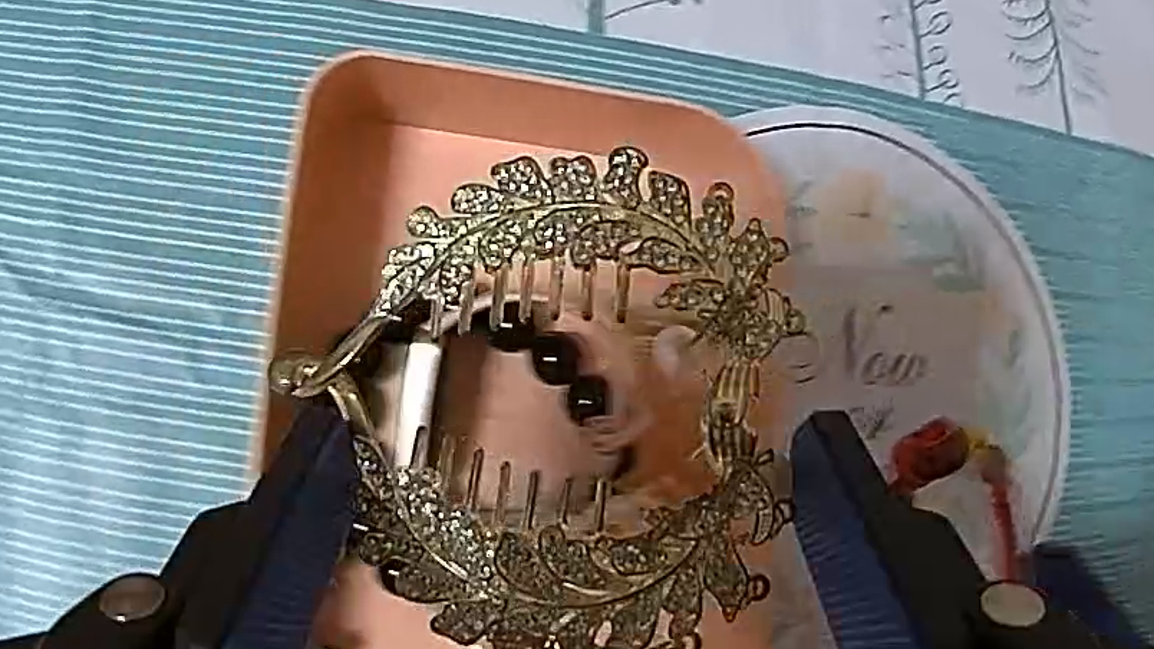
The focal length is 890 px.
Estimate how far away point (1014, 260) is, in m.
0.31
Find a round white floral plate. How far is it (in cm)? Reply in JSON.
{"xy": [912, 277], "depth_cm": 29.1}
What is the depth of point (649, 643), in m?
0.11
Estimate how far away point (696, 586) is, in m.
0.11
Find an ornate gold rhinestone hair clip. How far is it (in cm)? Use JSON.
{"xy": [513, 583], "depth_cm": 11.2}
